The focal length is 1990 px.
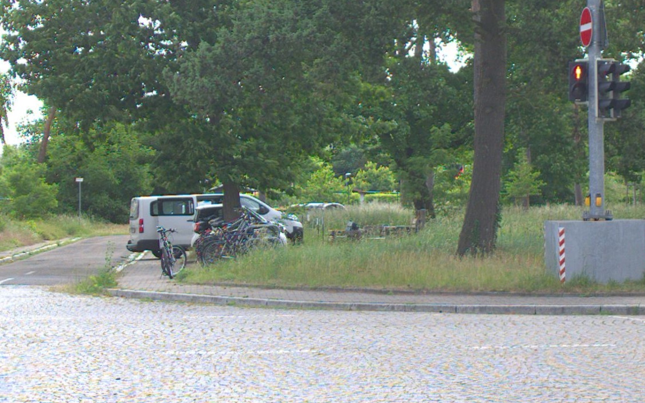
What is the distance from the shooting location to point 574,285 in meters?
29.4

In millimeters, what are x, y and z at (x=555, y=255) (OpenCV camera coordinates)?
(4274, 990, 36563)

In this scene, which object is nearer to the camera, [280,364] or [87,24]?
[280,364]

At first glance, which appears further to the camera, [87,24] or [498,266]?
[87,24]

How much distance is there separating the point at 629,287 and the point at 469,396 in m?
14.2

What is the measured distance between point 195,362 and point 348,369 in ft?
5.81

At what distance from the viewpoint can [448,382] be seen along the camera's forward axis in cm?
1643

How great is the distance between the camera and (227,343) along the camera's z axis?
68.6 feet

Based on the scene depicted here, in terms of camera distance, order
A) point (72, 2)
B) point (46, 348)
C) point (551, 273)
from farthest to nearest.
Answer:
point (72, 2)
point (551, 273)
point (46, 348)

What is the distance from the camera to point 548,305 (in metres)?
27.7

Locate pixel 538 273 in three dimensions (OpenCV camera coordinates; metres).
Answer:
(3.35, 1.12, 31.03)

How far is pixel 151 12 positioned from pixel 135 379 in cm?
3040

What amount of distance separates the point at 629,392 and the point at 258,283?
18587mm

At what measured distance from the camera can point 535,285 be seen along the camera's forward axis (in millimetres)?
29775

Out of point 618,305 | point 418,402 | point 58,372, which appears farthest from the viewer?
point 618,305

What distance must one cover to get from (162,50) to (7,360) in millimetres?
29853

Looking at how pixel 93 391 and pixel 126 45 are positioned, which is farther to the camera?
pixel 126 45

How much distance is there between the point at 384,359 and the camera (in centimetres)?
1885

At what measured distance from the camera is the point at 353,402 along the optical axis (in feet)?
48.4

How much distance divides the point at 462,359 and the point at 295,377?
2.25 metres

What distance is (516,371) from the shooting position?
1740 centimetres

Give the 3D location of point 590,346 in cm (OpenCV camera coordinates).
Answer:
(266, 143, 1983)

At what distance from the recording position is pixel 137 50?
4966cm
